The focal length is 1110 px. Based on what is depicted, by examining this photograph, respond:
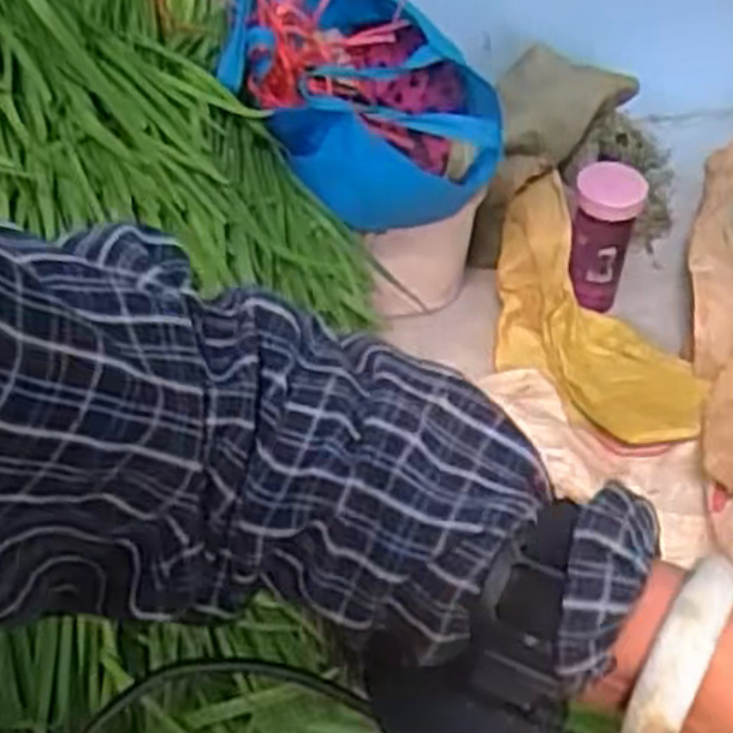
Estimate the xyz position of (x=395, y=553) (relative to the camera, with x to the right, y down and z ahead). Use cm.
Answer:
(0.9, 5.8, 34.5)

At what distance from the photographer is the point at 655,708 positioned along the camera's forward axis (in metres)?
0.317

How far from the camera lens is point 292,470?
13.87 inches

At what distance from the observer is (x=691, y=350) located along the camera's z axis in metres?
1.075

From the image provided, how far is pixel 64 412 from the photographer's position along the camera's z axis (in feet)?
0.939

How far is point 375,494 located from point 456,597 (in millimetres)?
42

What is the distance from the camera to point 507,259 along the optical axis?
110.2 centimetres

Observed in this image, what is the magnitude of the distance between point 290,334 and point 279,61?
0.650 meters

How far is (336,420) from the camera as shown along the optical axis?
0.360m

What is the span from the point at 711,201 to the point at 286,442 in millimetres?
988

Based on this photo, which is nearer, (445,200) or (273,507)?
(273,507)

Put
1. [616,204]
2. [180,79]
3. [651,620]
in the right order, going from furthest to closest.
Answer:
[616,204]
[180,79]
[651,620]

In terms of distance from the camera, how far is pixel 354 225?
3.383ft

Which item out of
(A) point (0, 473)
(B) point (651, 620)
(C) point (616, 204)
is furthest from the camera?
(C) point (616, 204)

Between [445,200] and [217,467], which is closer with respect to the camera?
[217,467]

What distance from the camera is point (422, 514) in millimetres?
346

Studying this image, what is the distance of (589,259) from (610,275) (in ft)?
0.095

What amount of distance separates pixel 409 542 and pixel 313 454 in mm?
41

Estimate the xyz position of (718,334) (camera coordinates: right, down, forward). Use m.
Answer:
(0.341, -0.031, 1.057)

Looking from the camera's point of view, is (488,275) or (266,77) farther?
(488,275)

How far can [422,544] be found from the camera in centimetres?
34.3

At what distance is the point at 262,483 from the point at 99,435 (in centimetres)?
7.0

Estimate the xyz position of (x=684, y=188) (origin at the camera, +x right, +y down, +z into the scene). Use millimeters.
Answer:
(370, -207, 1274)
